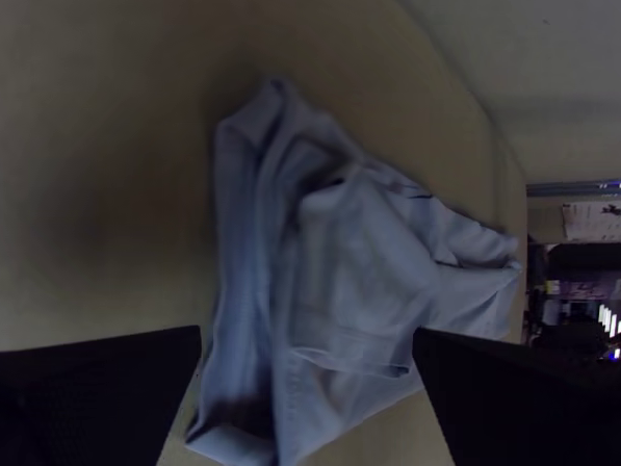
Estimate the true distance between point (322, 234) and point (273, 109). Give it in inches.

Roughly 2.9 inches.

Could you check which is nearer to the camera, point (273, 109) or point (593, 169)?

Point (273, 109).

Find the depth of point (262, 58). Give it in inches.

Roughly 7.7 inches.

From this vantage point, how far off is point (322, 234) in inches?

Roughly 7.8 inches.

